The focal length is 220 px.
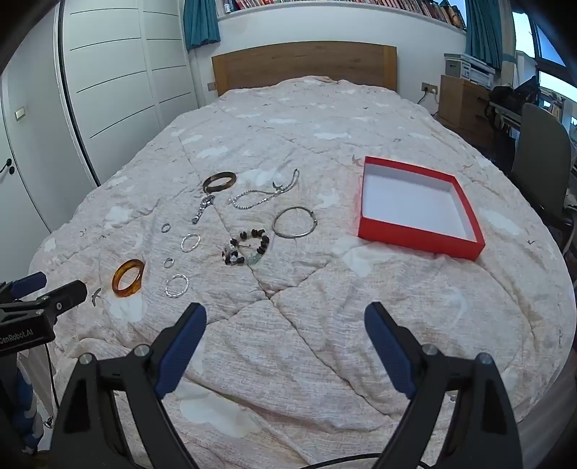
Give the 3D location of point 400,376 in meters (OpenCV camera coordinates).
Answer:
(0.042, 0.049, 0.063)

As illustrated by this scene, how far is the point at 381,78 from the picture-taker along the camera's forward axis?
4.303 feet

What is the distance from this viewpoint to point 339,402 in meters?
0.157

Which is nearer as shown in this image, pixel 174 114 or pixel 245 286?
pixel 245 286

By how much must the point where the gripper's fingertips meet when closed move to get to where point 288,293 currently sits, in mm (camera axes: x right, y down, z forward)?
(3, 22, 127)

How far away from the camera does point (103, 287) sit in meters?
0.286

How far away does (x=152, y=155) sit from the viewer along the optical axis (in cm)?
70.6

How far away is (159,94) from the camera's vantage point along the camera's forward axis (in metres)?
1.184

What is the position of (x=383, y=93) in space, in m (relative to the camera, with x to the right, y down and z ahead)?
(0.639, -0.970, 1.089)

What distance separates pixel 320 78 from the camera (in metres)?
1.256

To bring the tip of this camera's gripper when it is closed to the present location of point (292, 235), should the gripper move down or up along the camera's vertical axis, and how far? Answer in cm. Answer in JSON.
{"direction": "up", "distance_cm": 4.8}

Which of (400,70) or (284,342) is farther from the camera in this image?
(400,70)

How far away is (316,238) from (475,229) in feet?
0.900

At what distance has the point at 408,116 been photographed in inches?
32.60

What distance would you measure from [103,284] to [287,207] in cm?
36.0

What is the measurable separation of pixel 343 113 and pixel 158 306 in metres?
0.998

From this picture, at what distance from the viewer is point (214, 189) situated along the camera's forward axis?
1.414 ft

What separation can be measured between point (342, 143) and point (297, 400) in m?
0.606

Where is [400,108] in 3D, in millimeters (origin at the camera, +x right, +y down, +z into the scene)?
(619, -723, 915)

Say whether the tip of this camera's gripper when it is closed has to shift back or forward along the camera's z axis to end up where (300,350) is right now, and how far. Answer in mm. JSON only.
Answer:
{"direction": "forward", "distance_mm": 72}

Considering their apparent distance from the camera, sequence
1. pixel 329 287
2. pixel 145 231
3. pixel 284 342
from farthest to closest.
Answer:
pixel 145 231 → pixel 329 287 → pixel 284 342

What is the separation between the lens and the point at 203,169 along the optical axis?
512mm

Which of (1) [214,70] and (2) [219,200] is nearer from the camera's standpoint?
(2) [219,200]

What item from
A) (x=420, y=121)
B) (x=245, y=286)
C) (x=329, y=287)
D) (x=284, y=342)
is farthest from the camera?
(x=420, y=121)

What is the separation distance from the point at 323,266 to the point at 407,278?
4.21 inches

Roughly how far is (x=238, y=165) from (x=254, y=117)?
0.541 m

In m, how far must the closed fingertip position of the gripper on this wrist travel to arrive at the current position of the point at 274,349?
0.106
